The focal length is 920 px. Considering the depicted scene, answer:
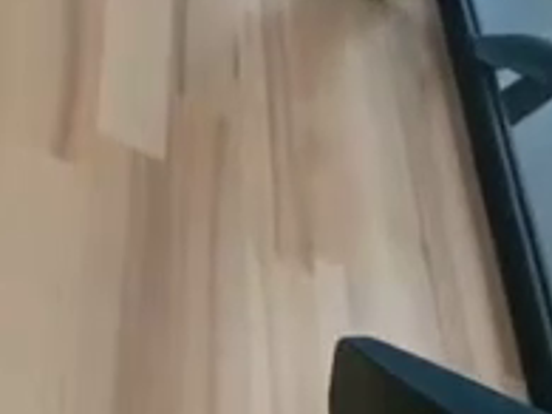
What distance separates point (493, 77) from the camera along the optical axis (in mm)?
726

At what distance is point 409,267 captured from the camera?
572 mm

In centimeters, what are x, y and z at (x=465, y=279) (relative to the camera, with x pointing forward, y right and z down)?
(60.2, 10.8, 4.4)

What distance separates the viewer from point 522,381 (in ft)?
1.923

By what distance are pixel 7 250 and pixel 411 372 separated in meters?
0.310

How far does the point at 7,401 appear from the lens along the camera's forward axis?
346 mm

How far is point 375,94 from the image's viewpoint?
646 mm

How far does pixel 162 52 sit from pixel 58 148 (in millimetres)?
115

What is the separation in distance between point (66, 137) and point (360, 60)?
0.901ft

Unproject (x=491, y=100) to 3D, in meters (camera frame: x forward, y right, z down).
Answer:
(0.710, 0.144, -0.075)

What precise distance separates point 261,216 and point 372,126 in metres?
0.145

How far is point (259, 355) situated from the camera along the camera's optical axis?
45.4cm

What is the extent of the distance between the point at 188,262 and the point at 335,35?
258mm

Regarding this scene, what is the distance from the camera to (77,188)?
42.7cm

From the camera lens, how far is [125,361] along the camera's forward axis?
39.7 centimetres

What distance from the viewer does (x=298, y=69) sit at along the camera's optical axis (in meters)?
0.604

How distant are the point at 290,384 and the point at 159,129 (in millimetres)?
145

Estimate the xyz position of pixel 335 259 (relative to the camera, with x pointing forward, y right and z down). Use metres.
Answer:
(0.530, 0.029, 0.029)
